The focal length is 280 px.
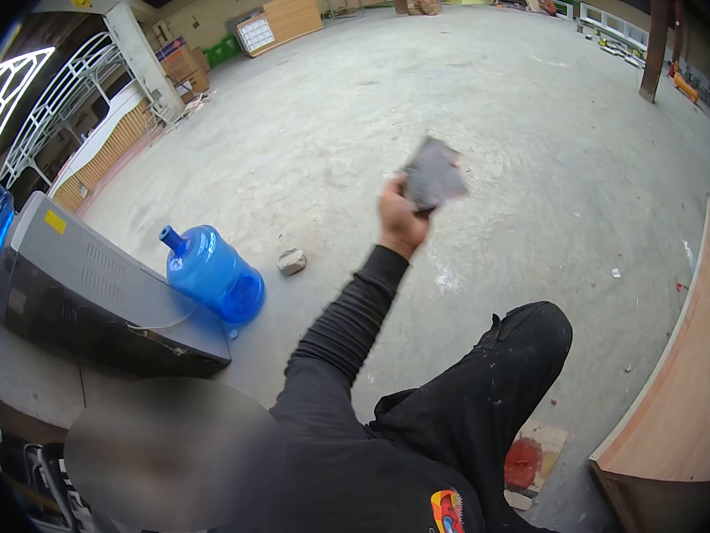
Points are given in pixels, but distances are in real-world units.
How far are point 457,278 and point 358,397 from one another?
20.65 inches

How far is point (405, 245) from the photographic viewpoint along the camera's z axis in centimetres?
40.8

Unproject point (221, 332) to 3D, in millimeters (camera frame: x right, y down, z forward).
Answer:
(-552, 272, 1013)

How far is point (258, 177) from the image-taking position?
149.8 centimetres

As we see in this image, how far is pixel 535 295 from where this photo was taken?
2.651ft

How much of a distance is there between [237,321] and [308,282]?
1.112ft

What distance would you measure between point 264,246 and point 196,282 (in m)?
0.444

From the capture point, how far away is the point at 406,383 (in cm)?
78.3

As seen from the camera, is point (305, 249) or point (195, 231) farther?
point (305, 249)

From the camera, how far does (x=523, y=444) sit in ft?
1.831

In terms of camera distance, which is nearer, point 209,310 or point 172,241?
point 172,241

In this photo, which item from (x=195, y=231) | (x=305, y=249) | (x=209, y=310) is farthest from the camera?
(x=305, y=249)

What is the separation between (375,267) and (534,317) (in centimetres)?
27.1

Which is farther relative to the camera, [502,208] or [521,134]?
[521,134]

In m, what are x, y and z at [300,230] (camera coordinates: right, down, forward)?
(-0.245, -0.161, 1.211)

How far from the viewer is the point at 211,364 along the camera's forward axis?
2.912 feet

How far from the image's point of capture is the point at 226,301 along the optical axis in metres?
1.056

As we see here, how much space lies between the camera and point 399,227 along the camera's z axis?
400 mm

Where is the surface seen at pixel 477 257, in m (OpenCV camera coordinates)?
(0.452, -0.032, 0.945)

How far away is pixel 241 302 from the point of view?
40.79 inches

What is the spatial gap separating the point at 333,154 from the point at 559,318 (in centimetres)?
137.4

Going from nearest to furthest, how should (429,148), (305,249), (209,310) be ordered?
1. (429,148)
2. (209,310)
3. (305,249)

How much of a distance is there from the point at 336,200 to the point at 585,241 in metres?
1.133
